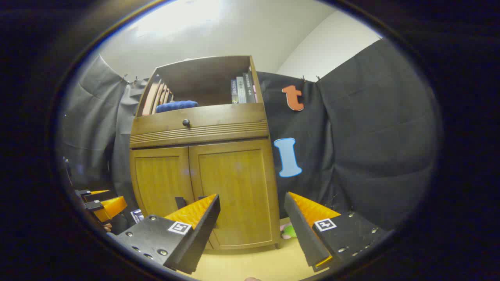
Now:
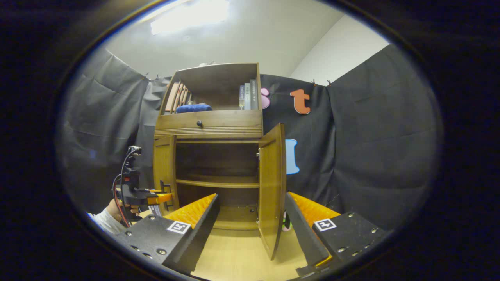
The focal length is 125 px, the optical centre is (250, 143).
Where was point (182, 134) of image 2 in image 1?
[165, 139]
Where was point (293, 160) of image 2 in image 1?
[294, 161]
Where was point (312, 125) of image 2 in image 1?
[307, 122]
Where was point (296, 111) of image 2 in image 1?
[290, 108]
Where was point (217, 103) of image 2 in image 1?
[203, 102]
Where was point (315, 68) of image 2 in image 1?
[302, 65]
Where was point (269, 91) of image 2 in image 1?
[259, 88]
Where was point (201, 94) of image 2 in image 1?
[184, 94]
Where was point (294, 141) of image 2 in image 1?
[292, 140]
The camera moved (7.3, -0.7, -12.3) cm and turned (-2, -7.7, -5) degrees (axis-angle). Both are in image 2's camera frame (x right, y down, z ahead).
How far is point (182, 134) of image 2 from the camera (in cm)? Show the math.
Same point in image 1: (165, 139)
Lens distortion: too large to triangulate
Estimated depth ≈ 51.6 cm
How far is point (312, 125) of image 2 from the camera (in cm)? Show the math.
Same point in image 1: (307, 122)
Lens distortion: too large to triangulate
Estimated depth ≈ 98.5 cm
